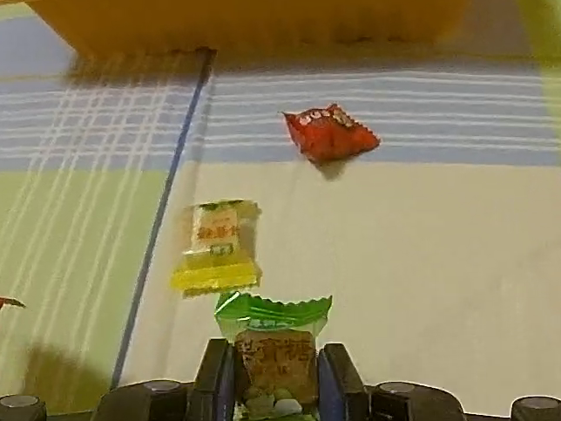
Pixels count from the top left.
Query: Teleop here, how wide is the red candy at pixel (322,132) so I can set the jaws?
Result: about 32 mm
Query: From this vantage point, how far off is the red candy at pixel (322,132)?
Result: about 278 mm
